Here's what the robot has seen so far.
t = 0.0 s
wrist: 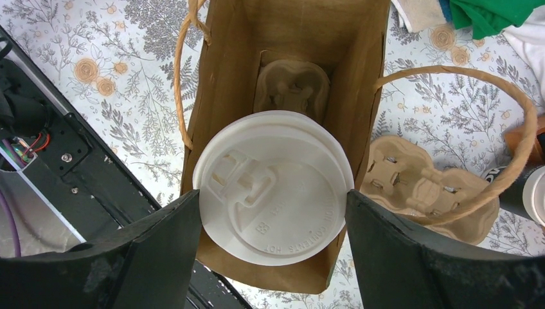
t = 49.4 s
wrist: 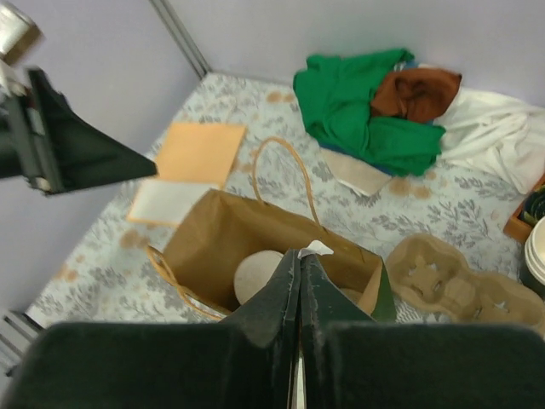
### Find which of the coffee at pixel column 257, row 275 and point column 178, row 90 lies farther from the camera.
Point column 178, row 90

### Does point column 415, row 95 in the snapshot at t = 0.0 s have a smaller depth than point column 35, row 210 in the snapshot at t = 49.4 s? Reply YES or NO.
YES

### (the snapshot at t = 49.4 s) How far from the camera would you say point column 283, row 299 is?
About 91 mm

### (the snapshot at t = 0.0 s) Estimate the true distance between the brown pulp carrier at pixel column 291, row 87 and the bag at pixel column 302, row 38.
About 92 mm

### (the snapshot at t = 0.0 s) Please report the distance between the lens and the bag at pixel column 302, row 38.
About 322 mm

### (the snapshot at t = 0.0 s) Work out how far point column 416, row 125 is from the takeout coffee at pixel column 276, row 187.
About 386 mm

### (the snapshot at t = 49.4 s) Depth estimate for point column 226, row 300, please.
About 510 mm

